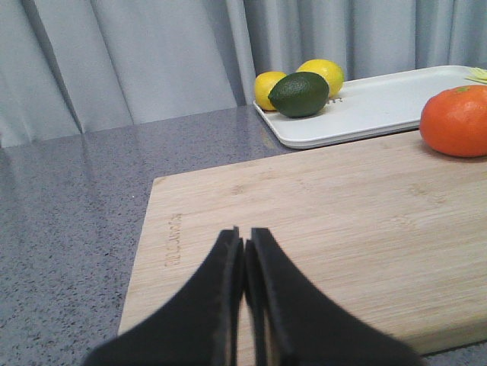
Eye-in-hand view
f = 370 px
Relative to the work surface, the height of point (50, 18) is 7 inches.
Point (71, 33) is 6 inches above the work surface.
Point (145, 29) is 6 inches above the work surface.
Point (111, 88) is 3 inches above the work surface.
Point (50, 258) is 0 inches above the work surface.
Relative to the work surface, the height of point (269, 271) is 4 inches.
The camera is 6 inches above the work surface.
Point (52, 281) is 0 inches above the work surface.
